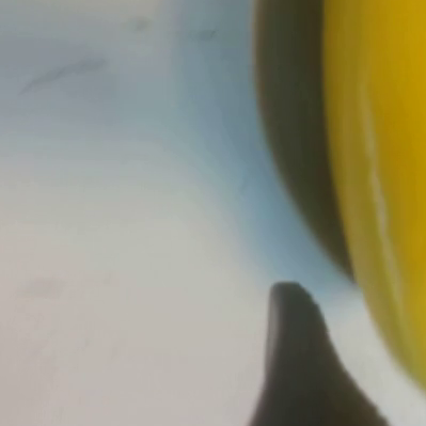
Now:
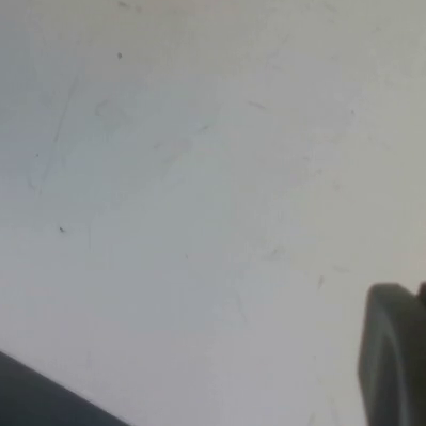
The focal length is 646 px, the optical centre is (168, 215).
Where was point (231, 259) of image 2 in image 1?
out of view
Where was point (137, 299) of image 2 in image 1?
out of view
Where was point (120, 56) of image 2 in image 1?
out of view
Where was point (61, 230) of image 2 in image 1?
out of view
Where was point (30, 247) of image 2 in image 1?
out of view
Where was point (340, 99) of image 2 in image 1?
out of view
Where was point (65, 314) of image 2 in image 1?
out of view
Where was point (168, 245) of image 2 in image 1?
out of view
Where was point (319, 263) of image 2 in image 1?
out of view
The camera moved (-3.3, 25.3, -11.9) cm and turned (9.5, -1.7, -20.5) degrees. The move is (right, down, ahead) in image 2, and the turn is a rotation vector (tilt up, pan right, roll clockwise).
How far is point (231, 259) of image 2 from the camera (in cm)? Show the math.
In image 1: out of view, so can't triangulate
Depth ≈ 32.2 cm
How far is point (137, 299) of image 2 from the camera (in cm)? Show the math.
In image 1: out of view, so can't triangulate
Depth ≈ 32.9 cm
